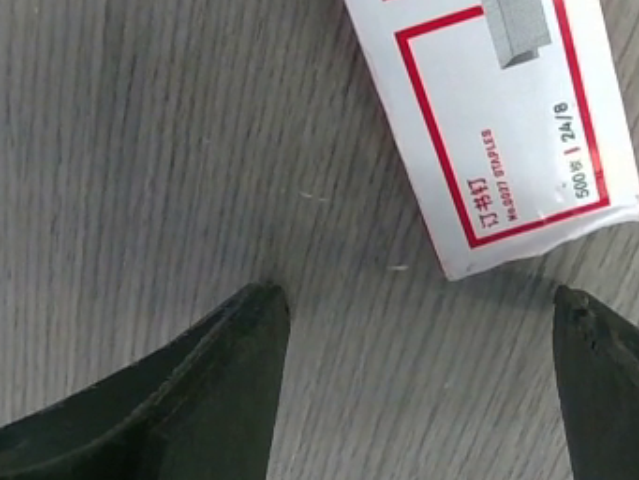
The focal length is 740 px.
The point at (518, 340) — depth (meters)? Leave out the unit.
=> 0.155
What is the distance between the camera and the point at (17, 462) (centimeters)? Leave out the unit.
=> 6.8
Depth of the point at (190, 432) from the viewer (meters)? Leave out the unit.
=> 0.093
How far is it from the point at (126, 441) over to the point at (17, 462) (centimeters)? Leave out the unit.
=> 1.2
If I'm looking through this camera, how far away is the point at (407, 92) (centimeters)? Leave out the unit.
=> 11.9
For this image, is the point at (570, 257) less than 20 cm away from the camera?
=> Yes
